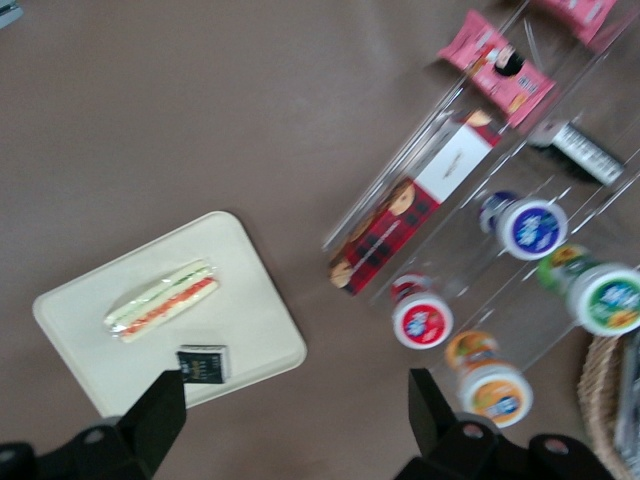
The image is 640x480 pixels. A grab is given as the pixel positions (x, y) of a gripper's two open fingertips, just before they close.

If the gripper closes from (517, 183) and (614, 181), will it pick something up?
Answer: No

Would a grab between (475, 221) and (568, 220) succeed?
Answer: Yes

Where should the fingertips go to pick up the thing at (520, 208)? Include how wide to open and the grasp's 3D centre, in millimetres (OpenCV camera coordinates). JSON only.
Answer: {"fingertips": [[500, 257], [543, 189]], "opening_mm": 77, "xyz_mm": [195, -16, 379]}

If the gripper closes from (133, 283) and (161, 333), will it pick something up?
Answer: Yes

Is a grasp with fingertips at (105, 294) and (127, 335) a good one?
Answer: No

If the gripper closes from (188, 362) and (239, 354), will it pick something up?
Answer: Yes

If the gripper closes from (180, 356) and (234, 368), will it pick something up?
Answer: Yes

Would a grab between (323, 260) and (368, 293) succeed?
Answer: No

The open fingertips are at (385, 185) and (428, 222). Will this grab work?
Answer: Yes

